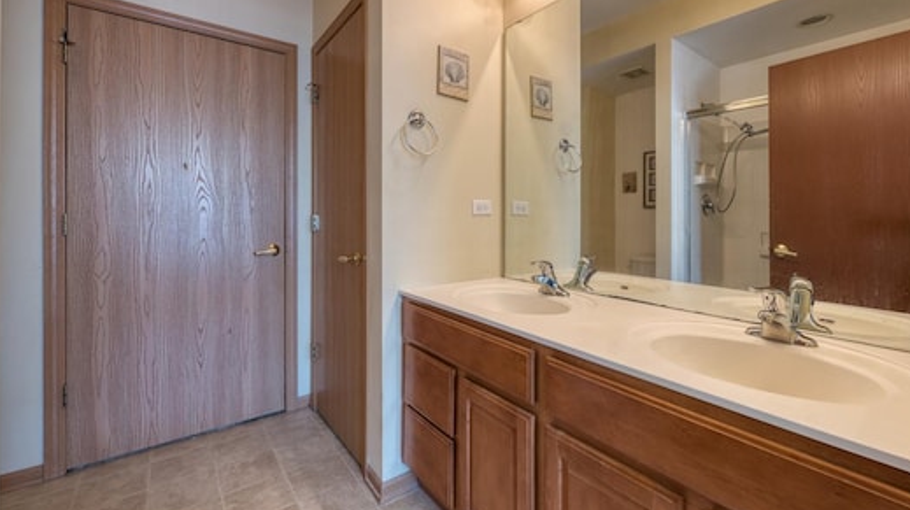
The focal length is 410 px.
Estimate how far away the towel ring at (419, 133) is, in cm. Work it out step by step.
Edges: (418, 110), (418, 156)
Real span ≈ 19.5 cm
Apparent span = 156 - 110 = 46 px
Depth = focal length × real span / apparent span = 410 × 19.5 / 46 = 173.8 cm
